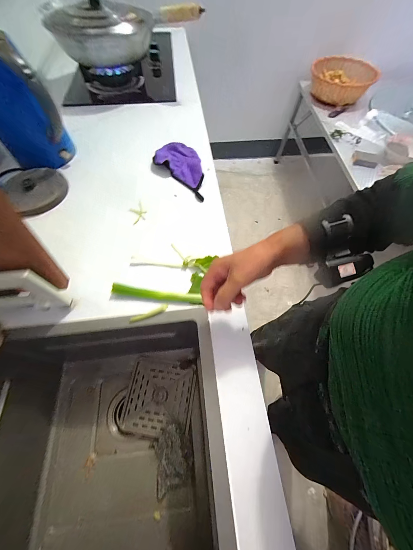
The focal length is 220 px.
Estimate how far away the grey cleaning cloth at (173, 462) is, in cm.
44.8
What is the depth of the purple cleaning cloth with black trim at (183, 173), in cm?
57.6
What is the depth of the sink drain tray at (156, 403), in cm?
51.0
